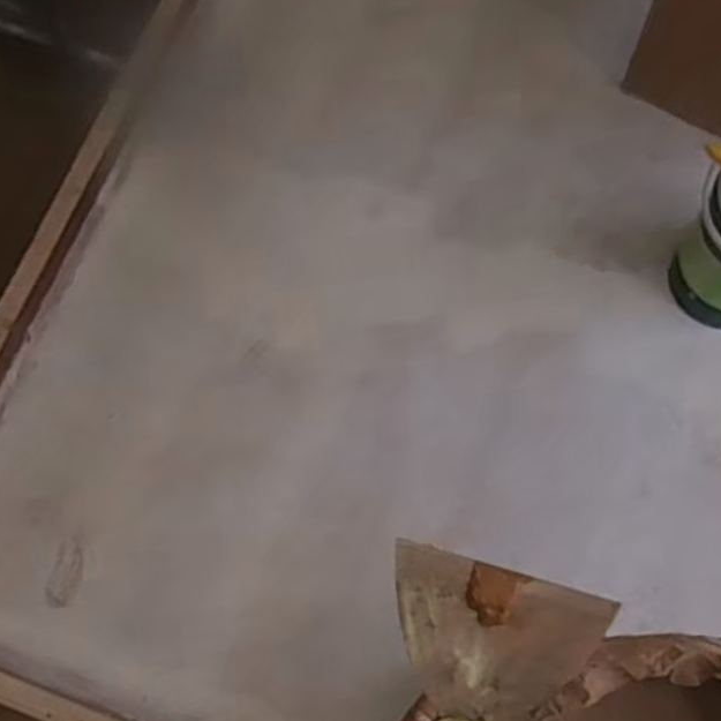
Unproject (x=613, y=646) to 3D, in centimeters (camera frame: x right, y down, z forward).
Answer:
(24.6, 28.3, 75.7)

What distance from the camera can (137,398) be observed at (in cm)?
112.9

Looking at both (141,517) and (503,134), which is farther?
(503,134)

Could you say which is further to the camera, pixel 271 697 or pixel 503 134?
pixel 503 134

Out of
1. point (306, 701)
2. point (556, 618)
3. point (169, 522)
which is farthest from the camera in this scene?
point (169, 522)

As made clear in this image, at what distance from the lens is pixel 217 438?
1099mm

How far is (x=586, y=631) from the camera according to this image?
0.482 metres

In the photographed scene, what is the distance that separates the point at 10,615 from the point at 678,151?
3.827 feet

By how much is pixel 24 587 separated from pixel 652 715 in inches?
31.84

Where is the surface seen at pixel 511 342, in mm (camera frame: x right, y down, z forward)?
(216, -15, 1184)

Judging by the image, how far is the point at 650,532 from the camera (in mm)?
1065

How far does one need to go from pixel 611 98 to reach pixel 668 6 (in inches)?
6.14

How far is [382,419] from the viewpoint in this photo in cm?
111.6

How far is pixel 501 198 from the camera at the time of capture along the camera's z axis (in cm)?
131.6

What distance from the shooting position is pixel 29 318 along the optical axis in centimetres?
123.9

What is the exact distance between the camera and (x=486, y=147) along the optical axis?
135.8cm

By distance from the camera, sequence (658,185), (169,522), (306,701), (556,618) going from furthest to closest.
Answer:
(658,185)
(169,522)
(306,701)
(556,618)

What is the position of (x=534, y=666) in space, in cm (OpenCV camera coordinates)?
(10.8, 19.2, 47.9)

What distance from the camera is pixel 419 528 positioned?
1.061 meters

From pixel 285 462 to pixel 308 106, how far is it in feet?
1.895

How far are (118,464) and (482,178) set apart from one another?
0.708m

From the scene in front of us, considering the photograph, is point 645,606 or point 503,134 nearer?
point 645,606

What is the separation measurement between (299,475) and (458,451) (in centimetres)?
22.4
